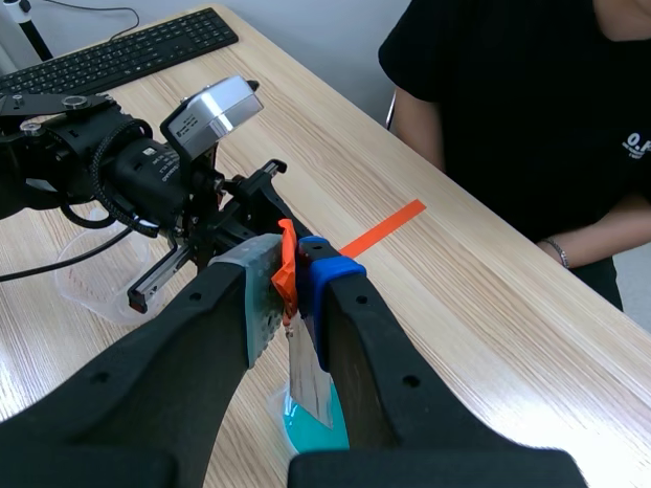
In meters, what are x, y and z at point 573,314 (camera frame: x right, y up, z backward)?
(0.286, -0.082, -0.465)

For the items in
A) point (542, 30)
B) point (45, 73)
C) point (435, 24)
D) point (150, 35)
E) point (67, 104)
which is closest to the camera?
point (67, 104)

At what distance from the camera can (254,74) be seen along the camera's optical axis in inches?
28.19

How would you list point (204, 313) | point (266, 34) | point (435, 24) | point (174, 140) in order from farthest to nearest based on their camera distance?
1. point (266, 34)
2. point (435, 24)
3. point (174, 140)
4. point (204, 313)

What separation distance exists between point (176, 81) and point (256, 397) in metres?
0.557

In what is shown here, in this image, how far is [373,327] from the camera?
0.264ft

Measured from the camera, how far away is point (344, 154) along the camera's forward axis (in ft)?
1.996

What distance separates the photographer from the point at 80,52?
731 mm

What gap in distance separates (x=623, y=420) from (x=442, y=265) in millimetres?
240

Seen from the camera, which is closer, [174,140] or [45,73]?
[174,140]

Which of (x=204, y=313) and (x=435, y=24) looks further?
(x=435, y=24)

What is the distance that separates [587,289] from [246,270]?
0.508 m

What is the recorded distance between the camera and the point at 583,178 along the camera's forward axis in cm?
55.1

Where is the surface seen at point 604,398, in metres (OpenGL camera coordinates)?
(0.289, -0.160, -0.415)

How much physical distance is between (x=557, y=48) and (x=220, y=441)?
0.560 meters

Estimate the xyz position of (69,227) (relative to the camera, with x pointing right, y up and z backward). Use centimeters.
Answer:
(-33.8, 2.1, -53.9)

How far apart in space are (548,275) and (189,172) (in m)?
0.438

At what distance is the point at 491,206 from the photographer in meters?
0.668

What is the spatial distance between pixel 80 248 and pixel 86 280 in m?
0.050

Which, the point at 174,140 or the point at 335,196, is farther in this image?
the point at 335,196

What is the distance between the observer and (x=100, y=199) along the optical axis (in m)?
0.271

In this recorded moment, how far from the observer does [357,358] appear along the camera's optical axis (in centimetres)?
7.8

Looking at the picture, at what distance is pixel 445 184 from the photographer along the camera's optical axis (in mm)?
573
